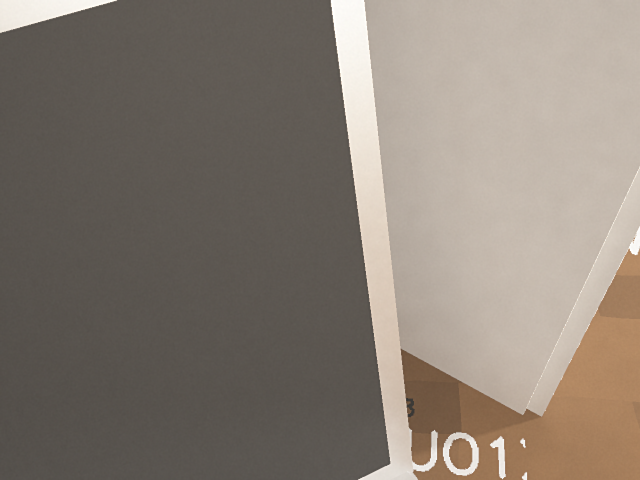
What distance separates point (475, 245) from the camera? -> 27.4 cm
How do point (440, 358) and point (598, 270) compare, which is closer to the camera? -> Point (598, 270)
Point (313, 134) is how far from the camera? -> 21.3 cm
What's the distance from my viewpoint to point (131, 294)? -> 21.3 cm
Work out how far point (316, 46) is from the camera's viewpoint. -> 20.1 cm
